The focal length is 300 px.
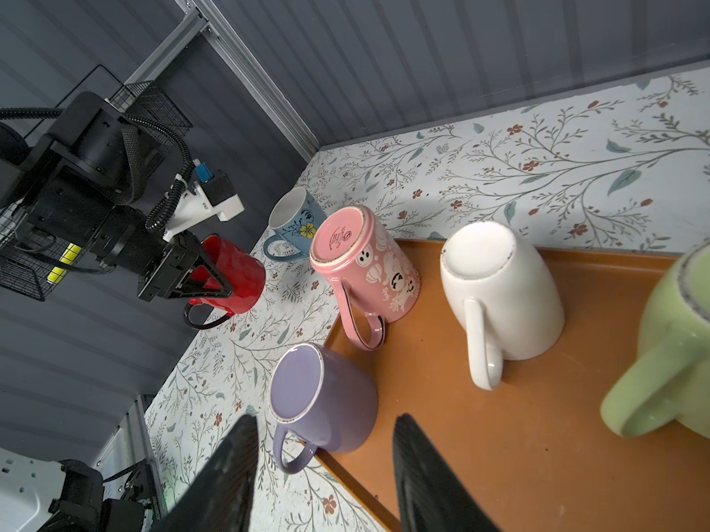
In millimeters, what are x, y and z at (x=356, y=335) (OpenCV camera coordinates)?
(0, 69, 319)

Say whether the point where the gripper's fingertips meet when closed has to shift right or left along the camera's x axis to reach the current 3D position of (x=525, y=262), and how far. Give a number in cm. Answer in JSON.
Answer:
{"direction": "right", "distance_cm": 12.5}

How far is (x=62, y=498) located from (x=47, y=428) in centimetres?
33.3

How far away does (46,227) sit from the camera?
0.760 feet

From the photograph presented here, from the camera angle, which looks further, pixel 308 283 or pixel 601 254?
pixel 308 283

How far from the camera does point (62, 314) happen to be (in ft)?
1.755

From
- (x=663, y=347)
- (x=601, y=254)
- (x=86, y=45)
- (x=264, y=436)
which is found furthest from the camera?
(x=86, y=45)

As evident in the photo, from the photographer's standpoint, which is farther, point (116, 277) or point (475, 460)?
point (116, 277)

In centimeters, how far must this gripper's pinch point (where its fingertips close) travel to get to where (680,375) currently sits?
18.3

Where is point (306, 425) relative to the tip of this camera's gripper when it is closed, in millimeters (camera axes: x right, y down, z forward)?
(-37, 85, 172)

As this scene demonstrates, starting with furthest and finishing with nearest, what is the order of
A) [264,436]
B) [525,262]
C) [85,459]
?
[85,459] → [264,436] → [525,262]

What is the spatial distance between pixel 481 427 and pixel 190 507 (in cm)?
25.8

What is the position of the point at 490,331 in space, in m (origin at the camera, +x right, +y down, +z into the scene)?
(0.103, 0.047, 0.241)

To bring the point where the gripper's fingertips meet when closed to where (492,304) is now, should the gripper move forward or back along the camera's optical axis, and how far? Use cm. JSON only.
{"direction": "forward", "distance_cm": 13.0}

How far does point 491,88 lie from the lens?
472mm

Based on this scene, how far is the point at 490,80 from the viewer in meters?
0.464

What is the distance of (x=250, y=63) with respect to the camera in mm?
684

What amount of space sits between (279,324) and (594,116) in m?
0.492

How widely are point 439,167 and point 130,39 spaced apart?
64.9 cm

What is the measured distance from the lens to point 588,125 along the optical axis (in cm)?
36.2

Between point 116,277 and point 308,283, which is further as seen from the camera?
point 116,277

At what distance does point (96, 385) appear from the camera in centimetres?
58.7

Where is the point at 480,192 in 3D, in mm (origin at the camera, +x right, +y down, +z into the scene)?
(159, -89, 401)

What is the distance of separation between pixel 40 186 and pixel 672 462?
49.5cm

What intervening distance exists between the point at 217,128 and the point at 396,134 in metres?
0.424

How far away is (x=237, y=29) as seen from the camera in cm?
63.2

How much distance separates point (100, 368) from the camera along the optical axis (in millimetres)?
588
